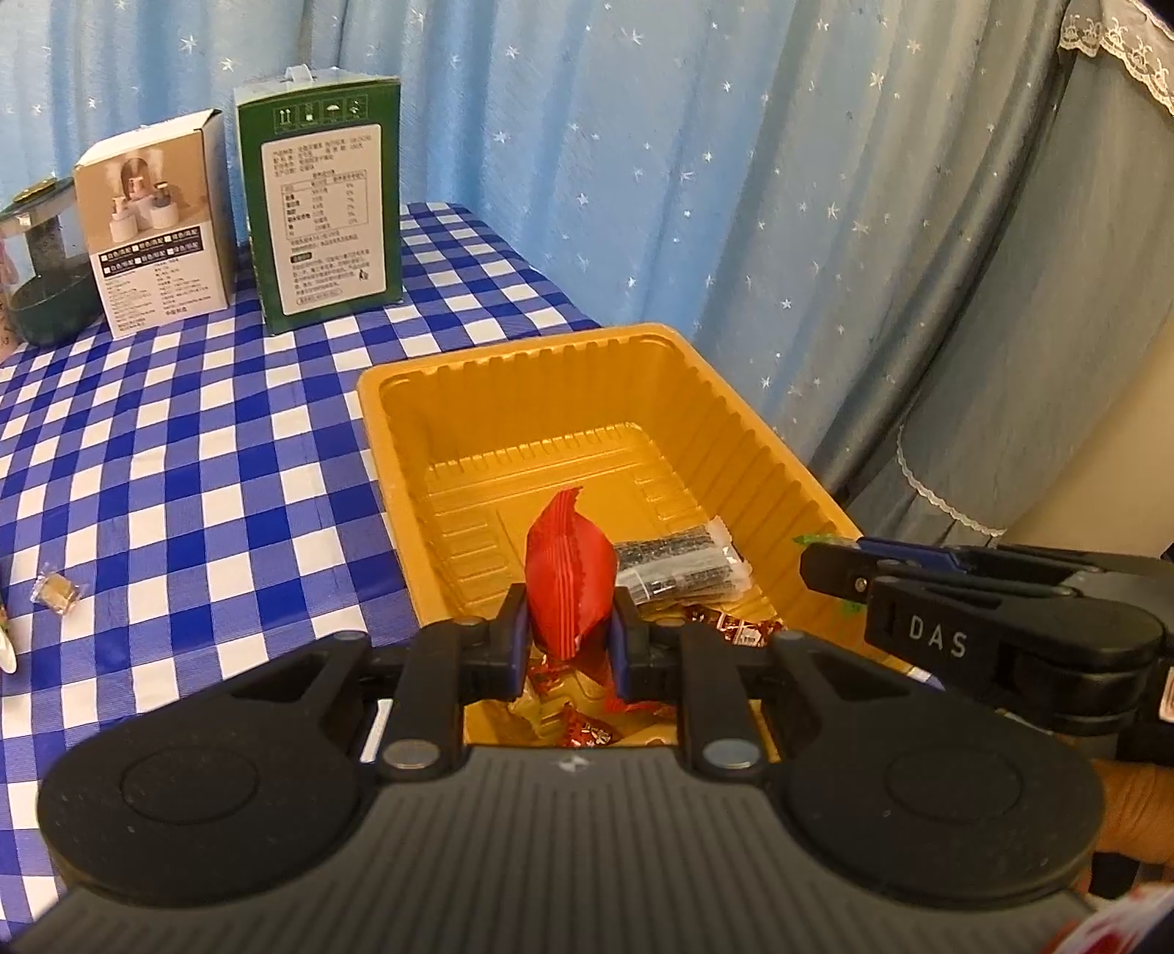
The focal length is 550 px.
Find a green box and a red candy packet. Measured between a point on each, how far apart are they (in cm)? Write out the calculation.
Green box: pixel (320, 137), depth ~ 32.0 cm
Red candy packet: pixel (569, 551), depth ~ 13.2 cm
Offset in the image plane ~ 32.0 cm
Depth offset = 32.0 - 13.2 = 18.8 cm
Distance = sqrt(offset in the image plane**2 + depth offset**2) = sqrt(32.0**2 + 18.8**2) = 37.1 cm
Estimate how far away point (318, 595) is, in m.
0.261
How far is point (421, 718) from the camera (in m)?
0.067
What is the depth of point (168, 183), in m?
0.326
